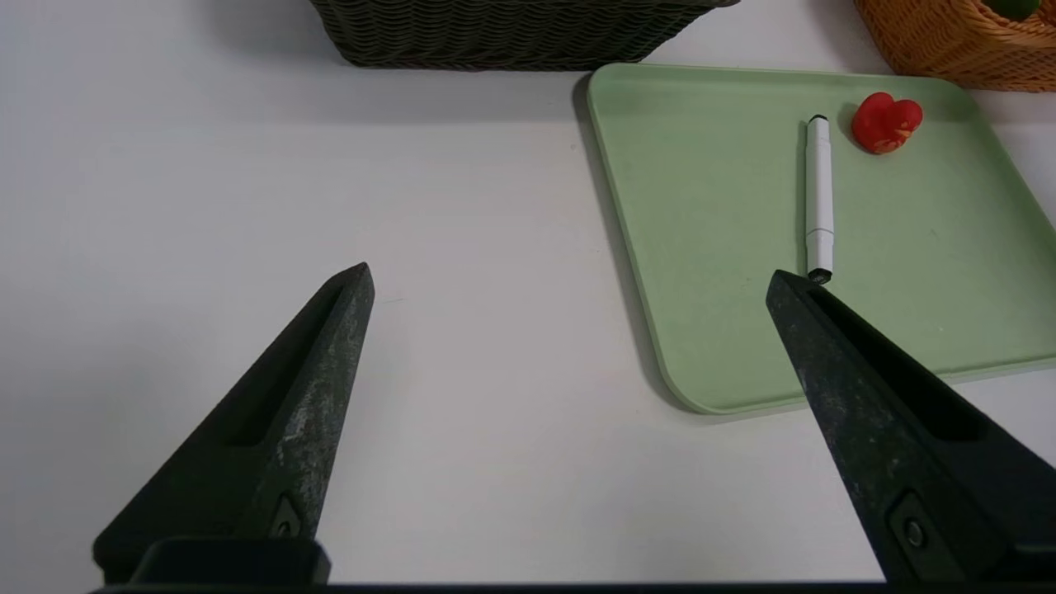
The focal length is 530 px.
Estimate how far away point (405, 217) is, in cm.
32.4
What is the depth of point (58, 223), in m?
0.279
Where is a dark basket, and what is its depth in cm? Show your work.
Pixel: (390, 34)
Edge pixels: (328, 35), (674, 35)
Size in pixels = 674 - 328 = 346 px
Physical size ~ 23.4 cm
Distance = focal length * physical size / size in pixels = 530 * 23.4 / 346 = 35.8 cm
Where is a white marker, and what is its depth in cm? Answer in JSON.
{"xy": [819, 228], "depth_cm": 37.3}
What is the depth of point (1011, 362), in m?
0.380
